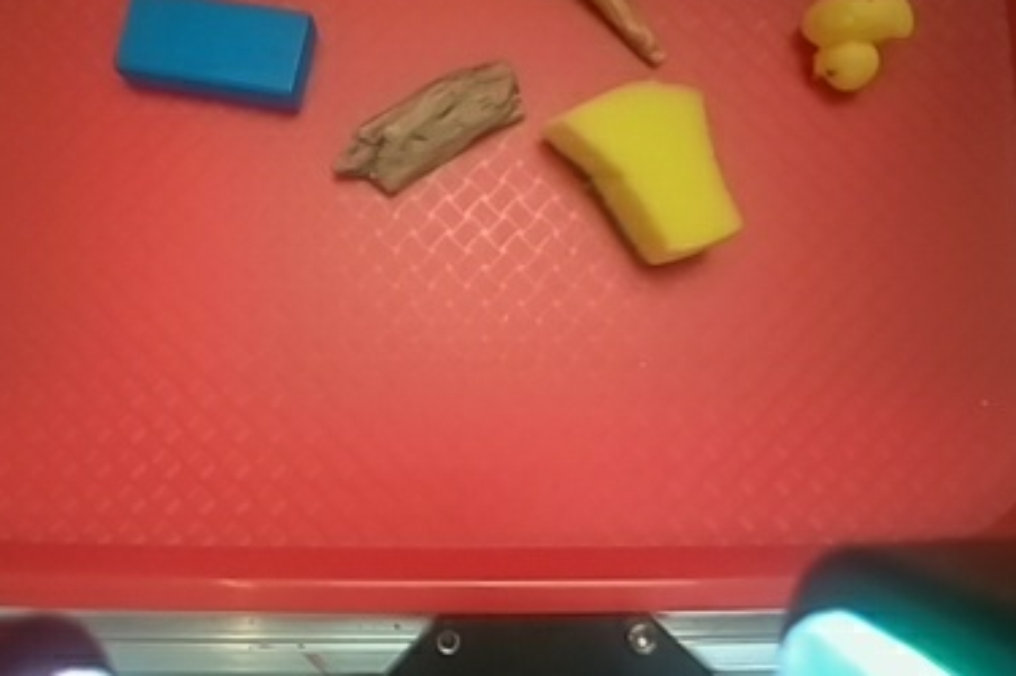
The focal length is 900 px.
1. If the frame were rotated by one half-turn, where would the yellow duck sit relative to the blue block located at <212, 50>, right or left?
left
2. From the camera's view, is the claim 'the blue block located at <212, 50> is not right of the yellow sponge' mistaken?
no
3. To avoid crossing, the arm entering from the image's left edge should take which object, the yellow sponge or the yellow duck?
the yellow sponge
